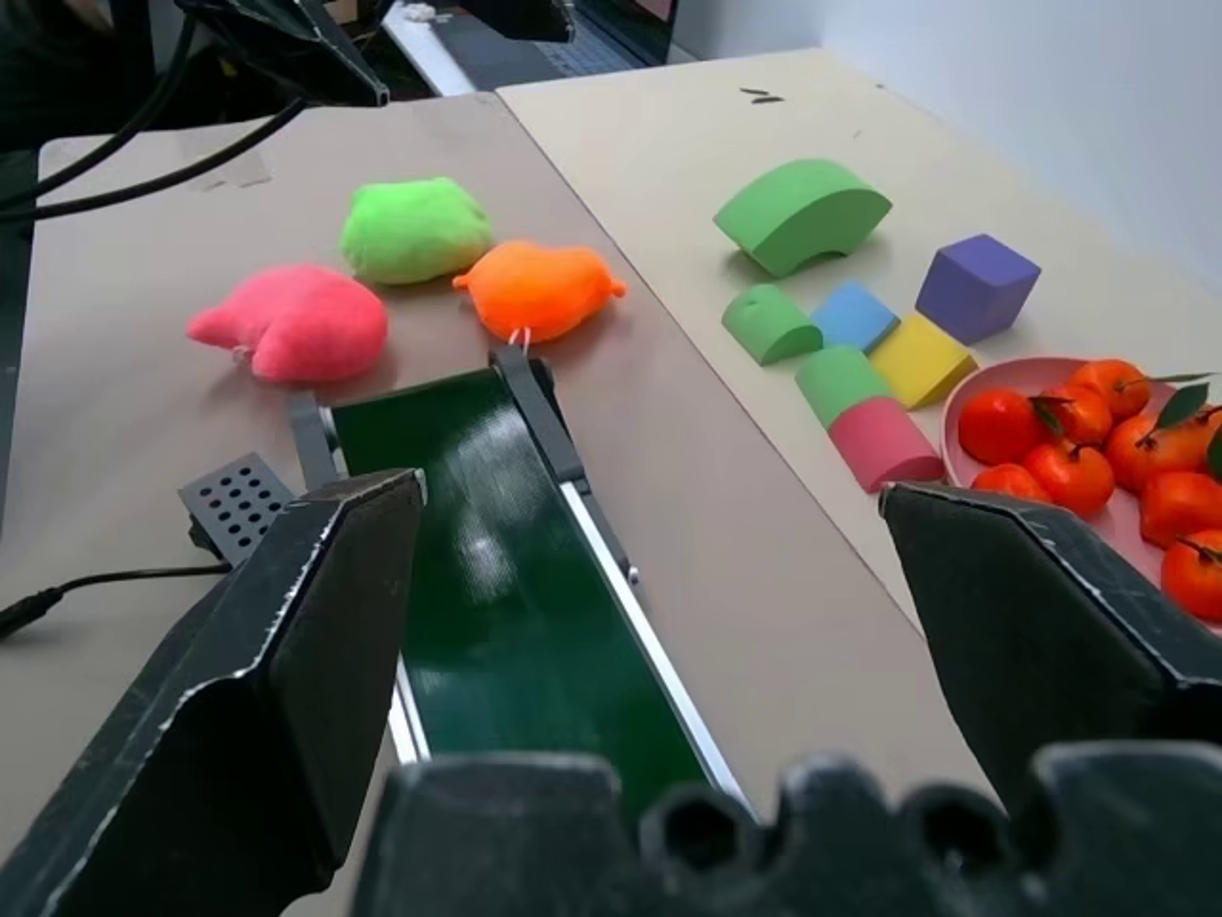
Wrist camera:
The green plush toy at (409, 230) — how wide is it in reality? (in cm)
9.5
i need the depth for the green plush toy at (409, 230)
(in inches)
18.6
